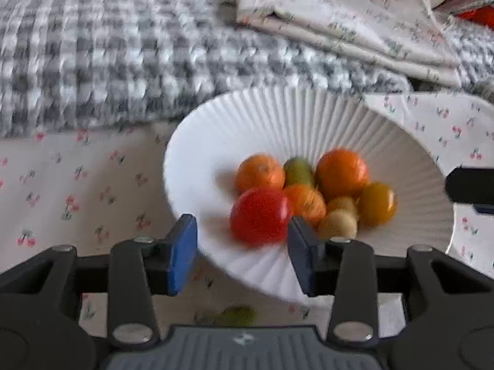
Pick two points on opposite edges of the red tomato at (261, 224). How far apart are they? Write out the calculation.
Actual size ≈ 3.5 cm
Edges: (261, 187), (261, 245)
Size in the image = 245 - 187 = 58 px
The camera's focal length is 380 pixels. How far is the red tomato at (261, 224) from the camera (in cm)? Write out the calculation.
Distance from the camera = focal length × actual size / size in the image = 380 × 3.5 / 58 = 22.9 cm
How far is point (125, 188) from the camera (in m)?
0.27
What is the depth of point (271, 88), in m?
0.34
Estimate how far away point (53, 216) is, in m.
0.24
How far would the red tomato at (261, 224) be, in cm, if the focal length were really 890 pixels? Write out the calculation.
Distance from the camera = focal length × actual size / size in the image = 890 × 3.5 / 58 = 53.7 cm
